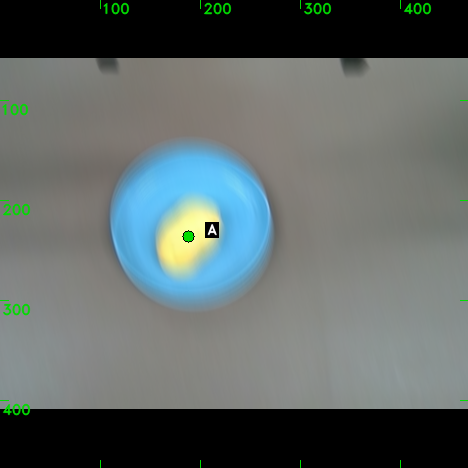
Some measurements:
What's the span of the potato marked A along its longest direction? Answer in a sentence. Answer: The overall length of the potato marked A works out to 91mm.
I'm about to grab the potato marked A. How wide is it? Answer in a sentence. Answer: The estimated width of the potato marked A is 59mm.
